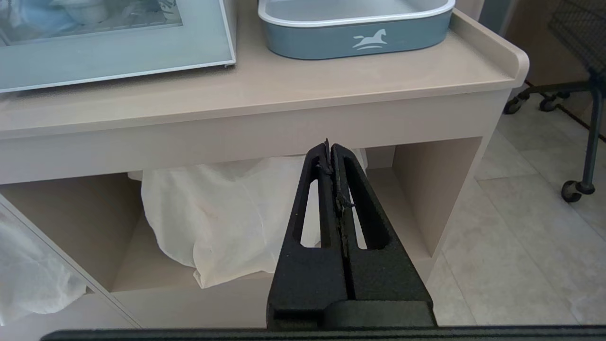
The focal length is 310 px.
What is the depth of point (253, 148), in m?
0.48
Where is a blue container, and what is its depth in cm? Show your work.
Location: (316, 29)
Edges: (264, 29), (447, 29)
Span in pixels = 447 - 264 = 183 px
Real span ≈ 30.6 cm
Distance = focal length · real span / span in pixels = 310 · 30.6 / 183 = 51.8 cm
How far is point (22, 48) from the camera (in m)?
0.43
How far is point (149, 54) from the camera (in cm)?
45.6
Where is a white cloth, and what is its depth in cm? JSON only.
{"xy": [40, 288], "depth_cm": 74.8}
